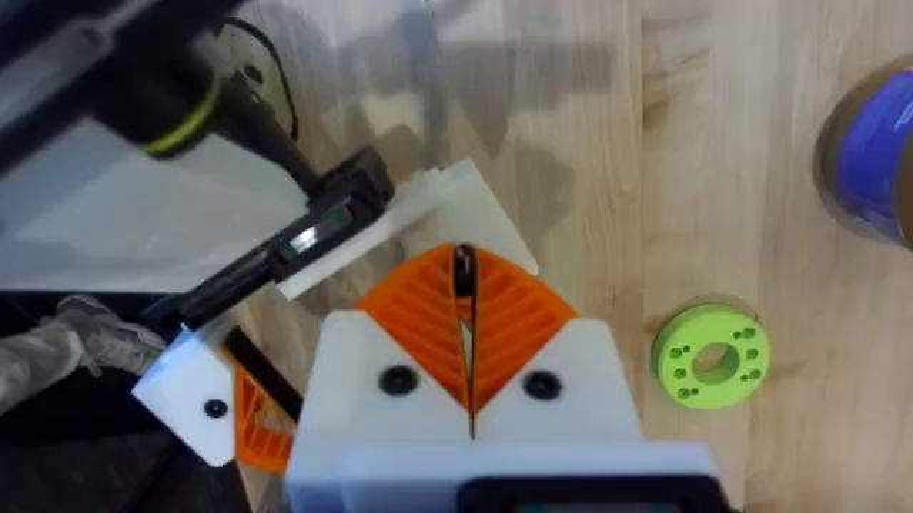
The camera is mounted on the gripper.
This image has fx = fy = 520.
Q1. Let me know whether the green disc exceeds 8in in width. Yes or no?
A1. no

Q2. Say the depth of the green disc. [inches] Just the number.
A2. 16.3

